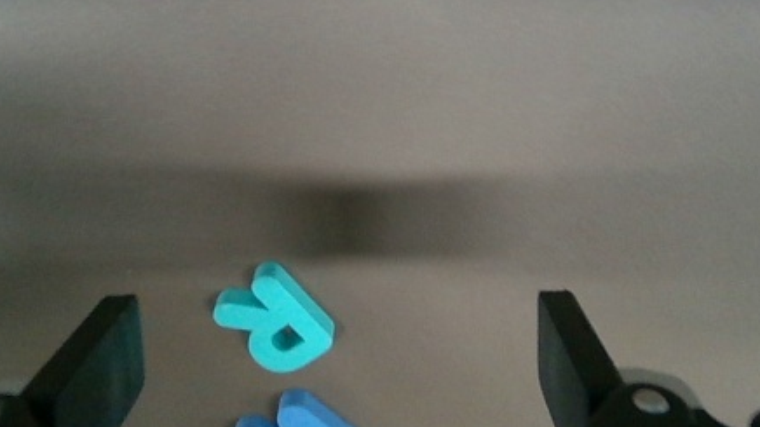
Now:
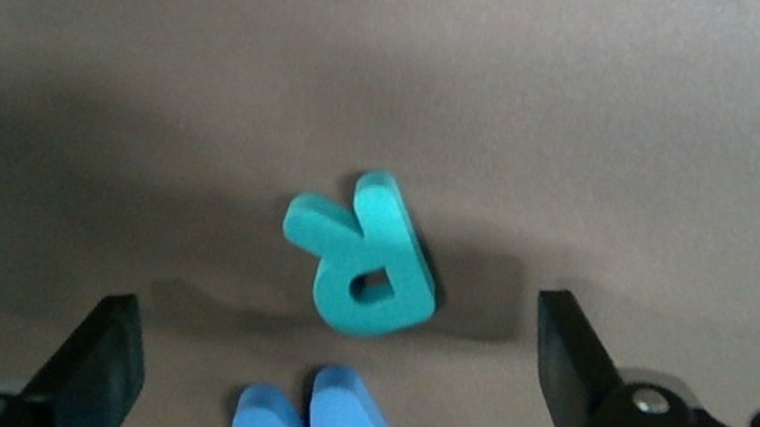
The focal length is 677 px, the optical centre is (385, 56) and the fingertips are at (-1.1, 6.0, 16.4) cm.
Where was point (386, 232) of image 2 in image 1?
[281, 303]
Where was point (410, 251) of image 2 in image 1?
[303, 311]
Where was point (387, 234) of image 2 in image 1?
[283, 304]
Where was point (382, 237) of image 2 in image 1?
[280, 307]
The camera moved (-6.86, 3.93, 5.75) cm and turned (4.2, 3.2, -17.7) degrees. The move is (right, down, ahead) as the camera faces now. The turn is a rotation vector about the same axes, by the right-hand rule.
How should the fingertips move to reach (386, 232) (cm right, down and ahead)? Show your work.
Same point in image 1: (281, 303)
Lens distortion: small
With the camera's turn undone = (281, 303) rotated by (-4.2, -3.2, 17.7) degrees = (158, 312)
Disparity in x = 158 − 386 = -228 px
Pixels from centre = 158 − 385 = -227 px
Depth = (focal length × move right − pixels from centre × move ahead) / disparity = (677 × (-6.86) − (-227) × 5.75) / (-228) = (-4644.22 − (-1305.25)) / (-228) = -3338.97 / (-228) = 14.6 cm
Right of the camera = (x − centre x) × depth / focal length = (386 − 385) × 14.6 / 677 = 0.0 cm
Down from the camera = (y − centre y) × depth / focal length = (232 − 56) × 14.6 / 677 = 3.8 cm
From the fingertips = (right, down, depth) − fingertips = (0.0, 3.8, 14.6) − (-1.1, 6.0, 16.4) = (1.1, -2.2, -1.8) cm
Would the fingertips close on that exact spot? no
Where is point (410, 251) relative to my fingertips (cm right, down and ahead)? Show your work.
Same point in image 1: (303, 311)
Lens distortion: small
With the camera's turn undone = (303, 311) rotated by (-4.2, -3.2, 17.7) degrees = (177, 327)
Disparity in x = 177 − 410 = -233 px
Pixels from centre = 177 − 385 = -208 px
Depth = (focal length × move right − pixels from centre × move ahead) / disparity = (677 × (-6.86) − (-208) × 5.75) / (-233) = (-4644.22 − (-1196)) / (-233) = -3448.22 / (-233) = 14.8 cm
Right of the camera = (x − centre x) × depth / focal length = (410 − 385) × 14.8 / 677 = 0.5 cm
Down from the camera = (y − centre y) × depth / focal length = (251 − 56) × 14.8 / 677 = 4.3 cm
From the fingertips = (right, down, depth) − fingertips = (0.5, 4.3, 14.8) − (-1.1, 6.0, 16.4) = (1.6, -1.7, -1.6) cm
Would the fingertips close on that exact spot? no
